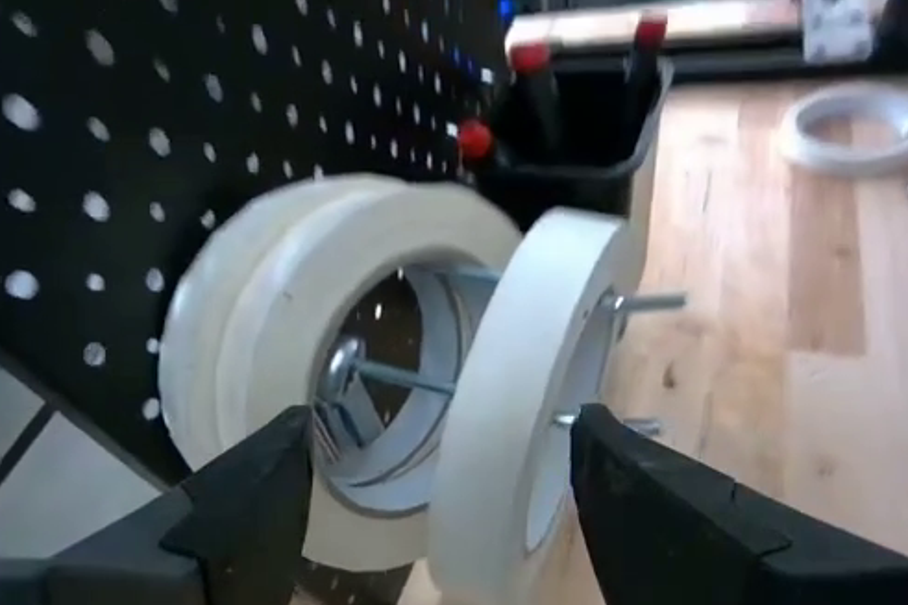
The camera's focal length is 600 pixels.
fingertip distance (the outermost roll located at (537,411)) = 3.2cm
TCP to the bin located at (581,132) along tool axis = 26.1cm
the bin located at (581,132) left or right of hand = right
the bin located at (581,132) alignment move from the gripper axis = 9.7cm to the right, then 4.6cm up
